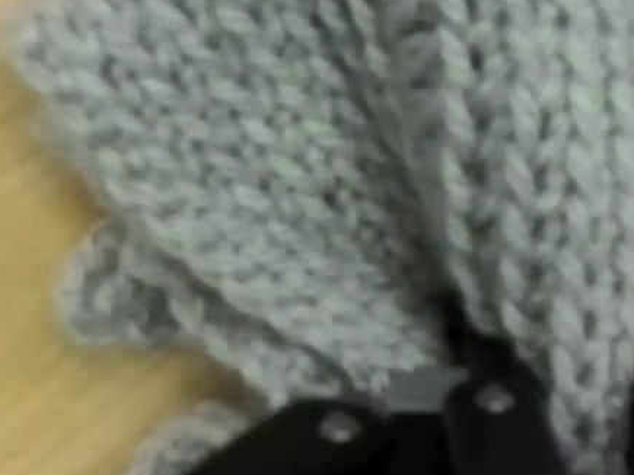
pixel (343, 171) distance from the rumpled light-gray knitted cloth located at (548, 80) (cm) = 3.0
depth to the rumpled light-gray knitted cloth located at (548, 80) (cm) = 12.8
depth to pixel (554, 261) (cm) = 12.9
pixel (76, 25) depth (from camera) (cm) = 13.7
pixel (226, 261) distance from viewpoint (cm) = 14.3
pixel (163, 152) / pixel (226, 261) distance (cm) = 1.7
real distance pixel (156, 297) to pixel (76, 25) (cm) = 4.2
